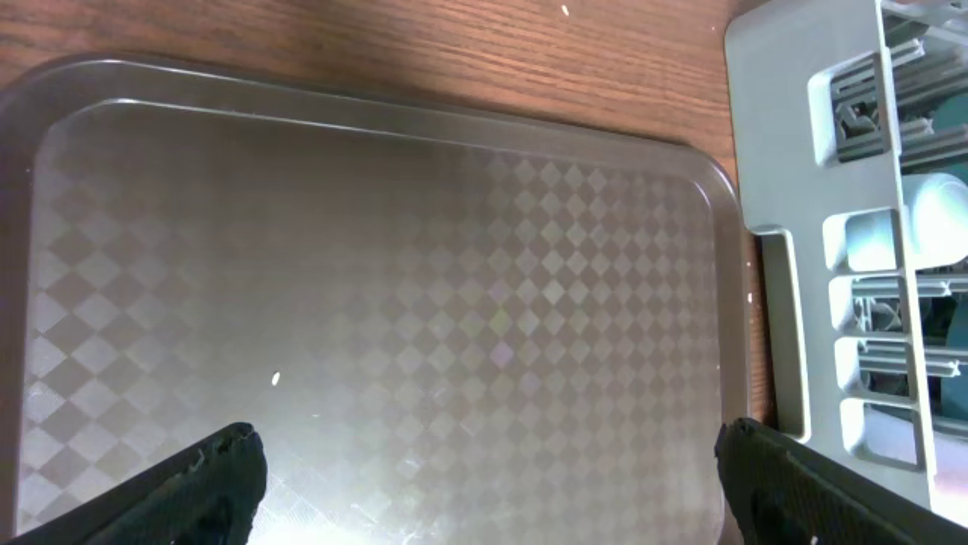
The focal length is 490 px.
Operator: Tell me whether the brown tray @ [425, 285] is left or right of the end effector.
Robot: left
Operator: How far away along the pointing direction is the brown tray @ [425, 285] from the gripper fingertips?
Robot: 16.3 cm or so.
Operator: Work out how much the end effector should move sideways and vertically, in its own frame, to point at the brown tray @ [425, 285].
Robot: It's 3.3 cm left and 5.0 cm down.
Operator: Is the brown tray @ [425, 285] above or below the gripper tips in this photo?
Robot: The brown tray @ [425, 285] appears above the gripper tips in the photo.
